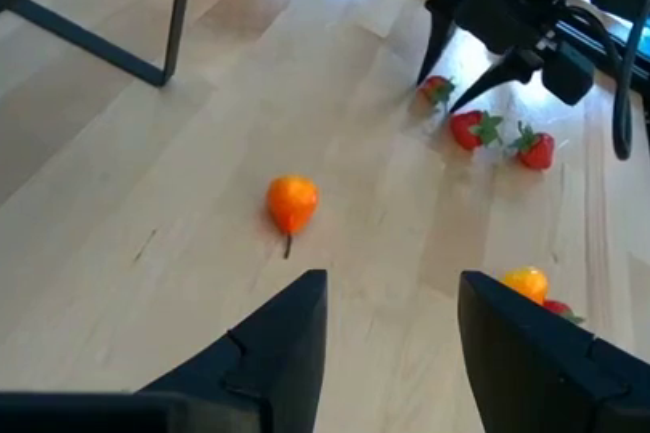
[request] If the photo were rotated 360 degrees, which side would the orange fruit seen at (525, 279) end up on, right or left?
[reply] Right.
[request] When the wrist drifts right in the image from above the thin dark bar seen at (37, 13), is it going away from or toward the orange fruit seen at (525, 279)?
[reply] Toward.
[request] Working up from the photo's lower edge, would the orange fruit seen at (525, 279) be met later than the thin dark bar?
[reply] No.
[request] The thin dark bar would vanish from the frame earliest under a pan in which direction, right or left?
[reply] Right.
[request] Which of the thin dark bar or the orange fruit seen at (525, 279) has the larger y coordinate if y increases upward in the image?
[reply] The thin dark bar.
